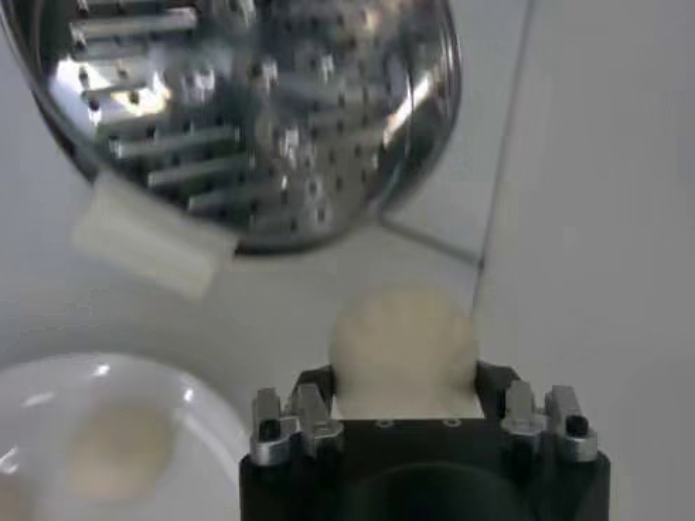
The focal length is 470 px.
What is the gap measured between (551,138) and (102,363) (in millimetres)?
562

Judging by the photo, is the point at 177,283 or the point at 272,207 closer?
the point at 177,283

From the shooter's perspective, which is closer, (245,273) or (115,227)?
(115,227)

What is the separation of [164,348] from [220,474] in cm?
13.2

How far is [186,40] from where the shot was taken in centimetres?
36.3

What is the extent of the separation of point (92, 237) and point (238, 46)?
193mm

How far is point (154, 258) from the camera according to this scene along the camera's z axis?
0.944ft

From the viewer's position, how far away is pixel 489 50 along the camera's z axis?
669 millimetres

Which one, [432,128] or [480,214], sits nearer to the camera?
[432,128]

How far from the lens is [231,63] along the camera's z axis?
373 mm

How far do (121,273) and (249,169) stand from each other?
18.7 cm

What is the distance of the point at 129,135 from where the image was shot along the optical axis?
1.107 ft

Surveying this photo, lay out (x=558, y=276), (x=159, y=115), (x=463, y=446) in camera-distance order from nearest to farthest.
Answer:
(x=463, y=446) < (x=159, y=115) < (x=558, y=276)

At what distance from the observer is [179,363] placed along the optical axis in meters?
0.467

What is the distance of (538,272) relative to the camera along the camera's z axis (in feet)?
1.698

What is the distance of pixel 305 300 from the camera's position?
1.706 feet

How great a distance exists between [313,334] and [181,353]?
0.442 ft

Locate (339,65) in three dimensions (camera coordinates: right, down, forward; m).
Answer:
(-0.006, -0.167, 0.405)

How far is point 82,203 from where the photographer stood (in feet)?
1.502

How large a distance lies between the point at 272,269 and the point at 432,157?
23.5 cm

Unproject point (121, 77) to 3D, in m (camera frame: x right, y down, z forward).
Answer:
(-0.158, -0.129, 0.342)

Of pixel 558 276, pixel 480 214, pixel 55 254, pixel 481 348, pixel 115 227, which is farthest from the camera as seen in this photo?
pixel 480 214

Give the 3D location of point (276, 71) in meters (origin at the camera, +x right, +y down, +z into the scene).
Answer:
(-0.056, -0.153, 0.386)
